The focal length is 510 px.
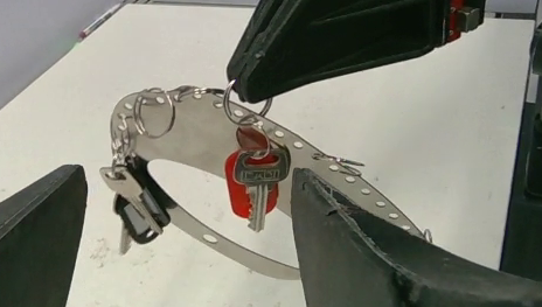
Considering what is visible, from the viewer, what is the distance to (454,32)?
210mm

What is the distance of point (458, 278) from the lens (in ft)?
0.245

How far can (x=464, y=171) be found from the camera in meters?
0.532

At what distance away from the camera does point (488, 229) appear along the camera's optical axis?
18.78 inches

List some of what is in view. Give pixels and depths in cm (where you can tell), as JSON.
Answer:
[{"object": "red-tagged key", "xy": [258, 173], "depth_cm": 21.5}, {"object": "keyring", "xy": [155, 114]}]

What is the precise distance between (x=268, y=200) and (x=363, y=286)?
5.51 inches

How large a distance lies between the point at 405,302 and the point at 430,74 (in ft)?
2.058

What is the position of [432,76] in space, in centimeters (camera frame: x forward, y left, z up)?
(65.3, -19.8, 9.7)

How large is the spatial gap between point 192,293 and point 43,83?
50.8 cm

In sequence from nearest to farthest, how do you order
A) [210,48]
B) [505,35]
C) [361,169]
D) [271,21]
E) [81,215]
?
1. [81,215]
2. [271,21]
3. [361,169]
4. [505,35]
5. [210,48]

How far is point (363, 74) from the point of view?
0.676 metres

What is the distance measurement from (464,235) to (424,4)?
0.325 meters

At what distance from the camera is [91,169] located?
2.009ft

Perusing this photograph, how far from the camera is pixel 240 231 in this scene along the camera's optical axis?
0.510 m

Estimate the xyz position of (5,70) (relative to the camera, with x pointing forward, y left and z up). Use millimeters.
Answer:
(793, 447, 139)

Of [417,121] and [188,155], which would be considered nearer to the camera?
[188,155]

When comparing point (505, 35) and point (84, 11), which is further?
point (84, 11)

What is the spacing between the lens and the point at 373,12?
0.196m
